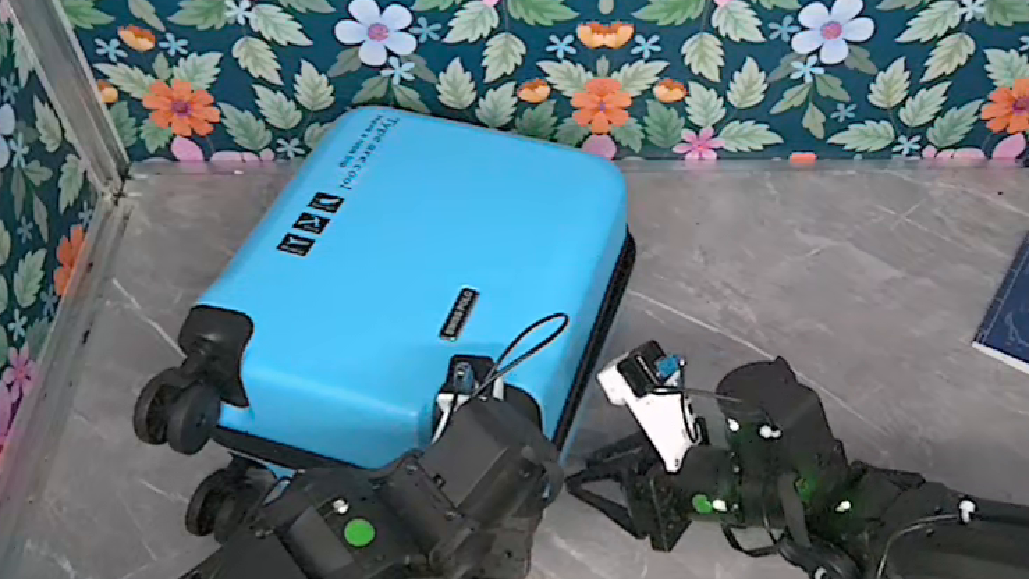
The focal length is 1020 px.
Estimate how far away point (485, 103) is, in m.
1.19
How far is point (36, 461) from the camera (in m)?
1.00
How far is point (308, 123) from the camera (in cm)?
120.2
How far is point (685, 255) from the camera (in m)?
1.14
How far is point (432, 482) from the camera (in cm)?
57.3
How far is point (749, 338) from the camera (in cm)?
107.1
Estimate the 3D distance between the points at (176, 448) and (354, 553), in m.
0.33
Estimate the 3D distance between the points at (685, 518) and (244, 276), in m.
0.41
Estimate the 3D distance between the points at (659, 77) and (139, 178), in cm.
63.9
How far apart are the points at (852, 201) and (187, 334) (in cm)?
76.3
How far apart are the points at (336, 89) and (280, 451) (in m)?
0.49
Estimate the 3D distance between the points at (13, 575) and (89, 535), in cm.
7.1
